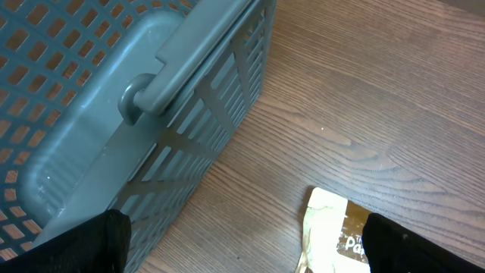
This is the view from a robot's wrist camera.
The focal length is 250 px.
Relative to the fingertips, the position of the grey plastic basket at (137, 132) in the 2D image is higher.
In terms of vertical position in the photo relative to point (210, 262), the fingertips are further up.
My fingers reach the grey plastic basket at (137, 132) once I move 4.0cm to the left, 3.2cm up and 1.6cm forward.
